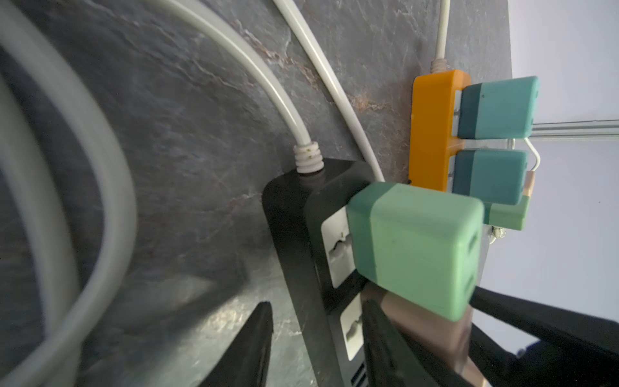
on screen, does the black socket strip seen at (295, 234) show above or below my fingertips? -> In the camera image, the black socket strip seen at (295, 234) is above the fingertips.
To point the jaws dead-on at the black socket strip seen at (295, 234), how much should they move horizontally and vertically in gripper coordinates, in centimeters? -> Move the gripper 0.7 cm left and 3.1 cm up.
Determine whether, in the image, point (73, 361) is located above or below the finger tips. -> Point (73, 361) appears below the finger tips in the image.
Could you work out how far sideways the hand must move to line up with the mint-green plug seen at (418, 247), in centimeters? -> Approximately 3.8 cm right.
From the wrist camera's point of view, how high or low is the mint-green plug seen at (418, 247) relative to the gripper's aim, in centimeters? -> Shift 3.6 cm up to line up.
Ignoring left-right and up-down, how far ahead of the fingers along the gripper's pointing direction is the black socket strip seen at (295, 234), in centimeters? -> Approx. 1.3 cm.
